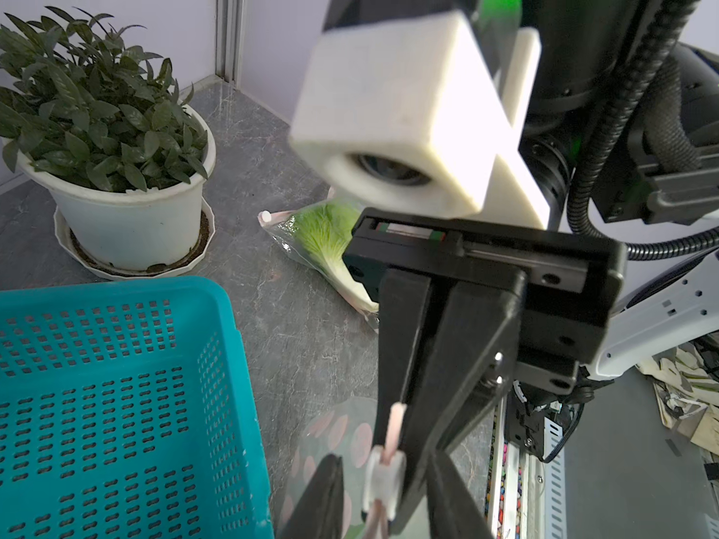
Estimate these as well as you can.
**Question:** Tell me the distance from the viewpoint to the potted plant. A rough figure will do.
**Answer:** I'd estimate 11 inches.

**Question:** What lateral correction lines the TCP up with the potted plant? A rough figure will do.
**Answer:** Close to 10 inches to the left.

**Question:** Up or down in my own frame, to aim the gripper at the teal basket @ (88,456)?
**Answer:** Move the gripper down.

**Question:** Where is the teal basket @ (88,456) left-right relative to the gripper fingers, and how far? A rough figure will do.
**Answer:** It's 11 inches to the left.

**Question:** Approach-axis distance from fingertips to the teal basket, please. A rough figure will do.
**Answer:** Roughly 6 inches.

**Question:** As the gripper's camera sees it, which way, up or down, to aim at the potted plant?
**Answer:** Go up.

